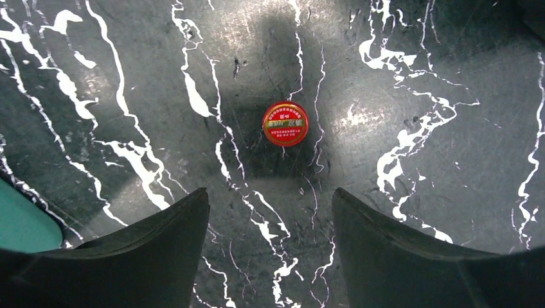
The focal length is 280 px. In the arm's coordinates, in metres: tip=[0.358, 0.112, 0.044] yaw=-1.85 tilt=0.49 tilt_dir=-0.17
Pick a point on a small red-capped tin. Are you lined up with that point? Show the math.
Small red-capped tin: pixel (285, 118)
Spot straight below the gripper: (272, 169)
Gap right in the image ~ 0.008 m
Gap up in the image ~ 0.034 m
Image right, in the arm's axes = (cos(yaw), sin(yaw)) = (cos(-1.85), sin(-1.85)) = (-0.276, -0.961)
Image up, in the arm's axes = (-sin(yaw), cos(yaw)) = (0.961, -0.276)
Move = gap right * image right + gap up * image up = 0.008 * (-0.276, -0.961) + 0.034 * (0.961, -0.276) = (0.030, -0.017) m
New position = tip + move = (0.358, 0.112) + (0.030, -0.017) = (0.388, 0.095) m
Length of the move = sqrt(0.030**2 + (-0.017)**2) = 0.034 m
Lined up (within 0.02 m)? 0.034 >= 0.02, so no
